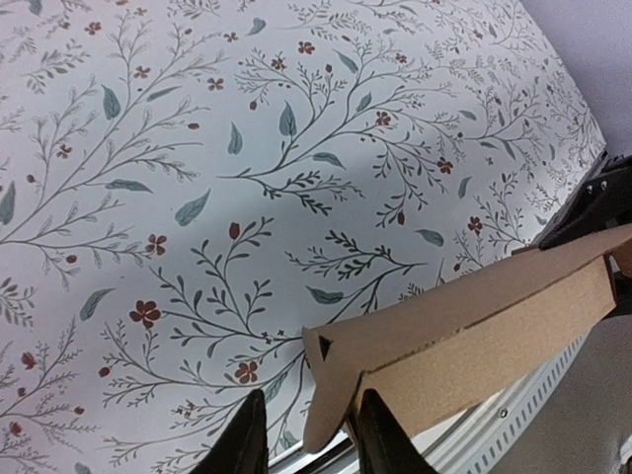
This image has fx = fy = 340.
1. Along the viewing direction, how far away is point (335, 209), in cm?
25.1 centimetres.
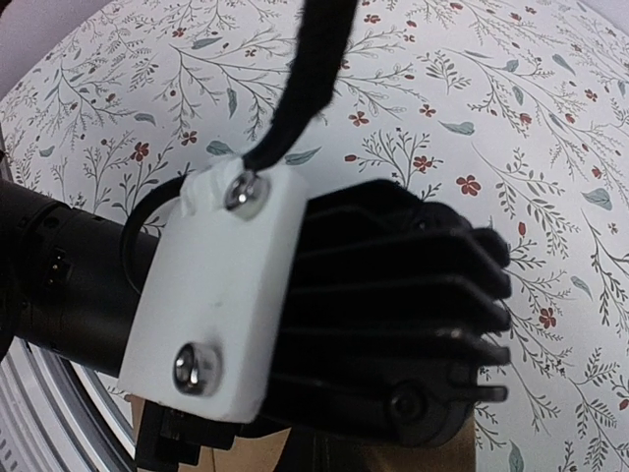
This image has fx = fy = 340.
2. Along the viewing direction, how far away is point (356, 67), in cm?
25.7 centimetres.
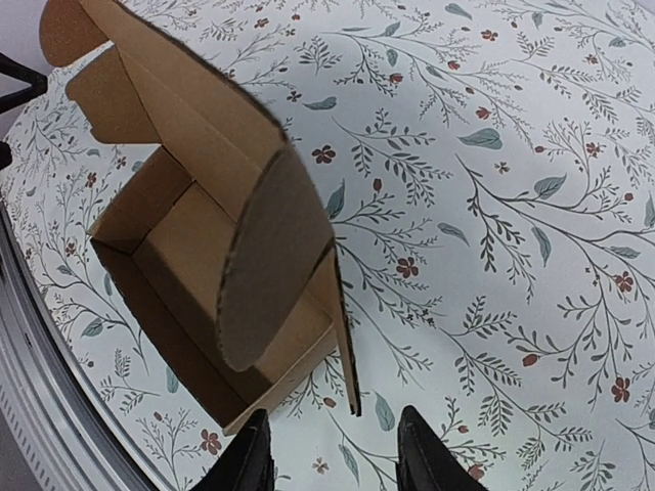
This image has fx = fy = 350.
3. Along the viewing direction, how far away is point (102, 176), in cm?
30.7 centimetres.
